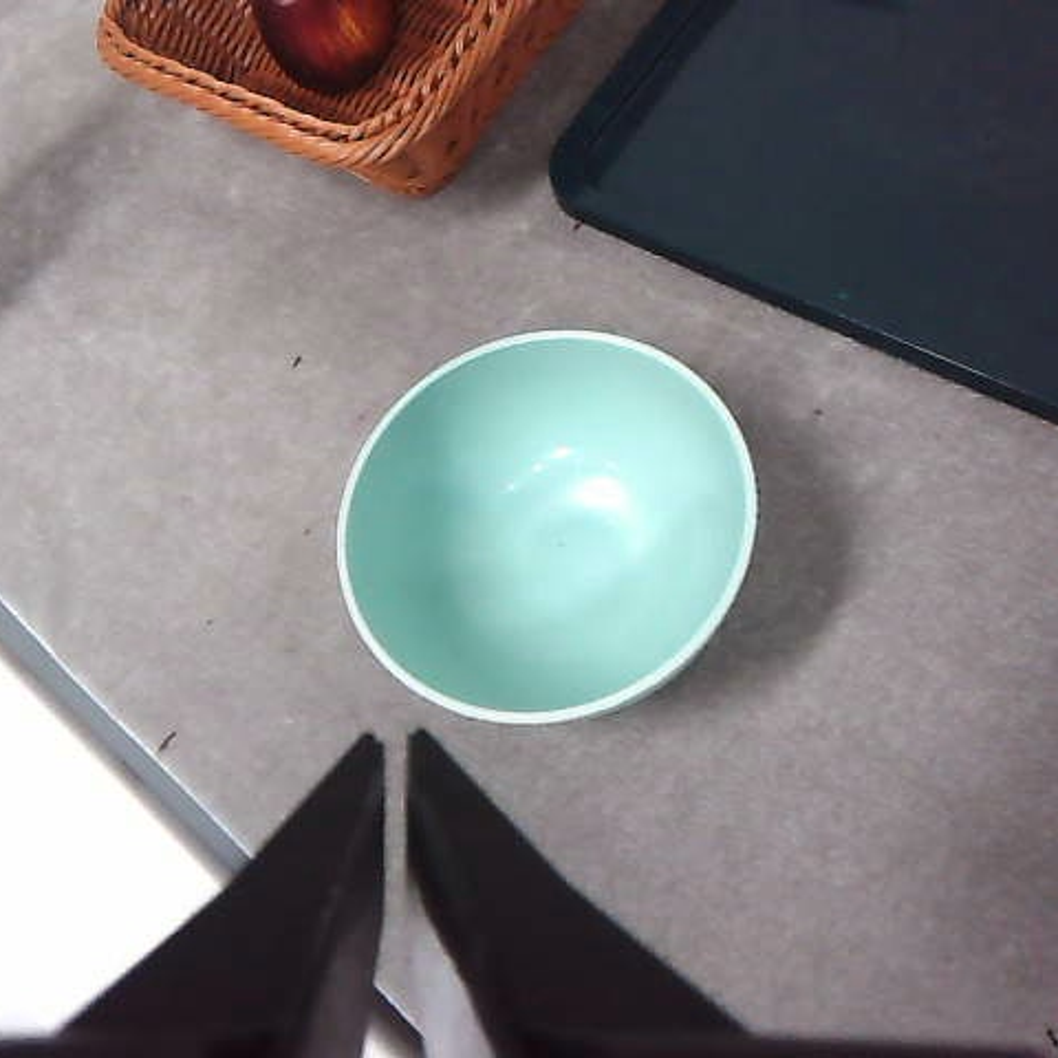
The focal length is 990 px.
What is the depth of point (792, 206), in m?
0.348
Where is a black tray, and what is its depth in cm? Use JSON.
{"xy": [860, 164], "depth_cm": 34.5}
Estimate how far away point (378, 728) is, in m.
0.333
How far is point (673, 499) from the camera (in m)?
0.312
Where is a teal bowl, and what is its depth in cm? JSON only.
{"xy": [545, 516], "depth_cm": 33.6}
